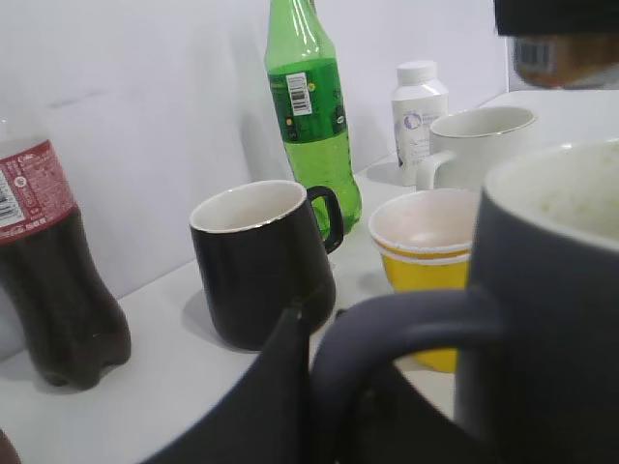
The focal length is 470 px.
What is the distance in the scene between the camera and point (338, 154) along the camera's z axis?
1.390 feet

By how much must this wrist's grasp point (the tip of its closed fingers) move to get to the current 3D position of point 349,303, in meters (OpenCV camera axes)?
(0.026, 0.028, 0.223)

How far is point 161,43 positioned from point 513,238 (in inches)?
15.89

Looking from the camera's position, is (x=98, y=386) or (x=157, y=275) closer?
(x=98, y=386)

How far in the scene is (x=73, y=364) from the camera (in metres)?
0.31

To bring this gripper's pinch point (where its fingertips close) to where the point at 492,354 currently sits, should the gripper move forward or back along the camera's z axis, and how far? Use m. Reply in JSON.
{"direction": "back", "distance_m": 0.039}

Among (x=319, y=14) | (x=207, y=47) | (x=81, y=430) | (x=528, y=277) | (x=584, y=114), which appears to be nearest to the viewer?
(x=528, y=277)

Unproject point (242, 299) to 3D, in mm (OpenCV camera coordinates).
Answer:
(-43, 54, 302)

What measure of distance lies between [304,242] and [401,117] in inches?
10.10

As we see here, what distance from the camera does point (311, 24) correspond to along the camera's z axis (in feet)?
1.30

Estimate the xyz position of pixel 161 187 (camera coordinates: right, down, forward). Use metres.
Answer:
(-0.136, -0.025, 0.434)

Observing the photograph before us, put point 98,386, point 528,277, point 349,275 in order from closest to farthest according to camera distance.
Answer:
1. point 528,277
2. point 98,386
3. point 349,275

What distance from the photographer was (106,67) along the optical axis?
1.275 feet

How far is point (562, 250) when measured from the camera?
69mm

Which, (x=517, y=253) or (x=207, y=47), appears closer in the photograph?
(x=517, y=253)

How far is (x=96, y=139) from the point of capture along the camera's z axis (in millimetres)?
392

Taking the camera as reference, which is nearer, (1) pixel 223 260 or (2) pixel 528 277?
(2) pixel 528 277

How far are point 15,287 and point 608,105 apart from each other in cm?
69.6

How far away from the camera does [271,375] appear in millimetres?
85

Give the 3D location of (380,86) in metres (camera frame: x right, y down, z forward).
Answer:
(0.091, -0.166, 0.614)

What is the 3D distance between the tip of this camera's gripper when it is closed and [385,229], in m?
0.16

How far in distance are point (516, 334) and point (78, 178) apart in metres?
0.38

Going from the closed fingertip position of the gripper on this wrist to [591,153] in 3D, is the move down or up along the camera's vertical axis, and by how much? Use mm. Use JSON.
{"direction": "up", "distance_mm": 49}

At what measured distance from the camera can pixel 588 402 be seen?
0.230 feet

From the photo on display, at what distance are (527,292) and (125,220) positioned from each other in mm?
395

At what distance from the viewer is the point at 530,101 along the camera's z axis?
0.73m

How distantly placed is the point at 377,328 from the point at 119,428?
26.0 cm
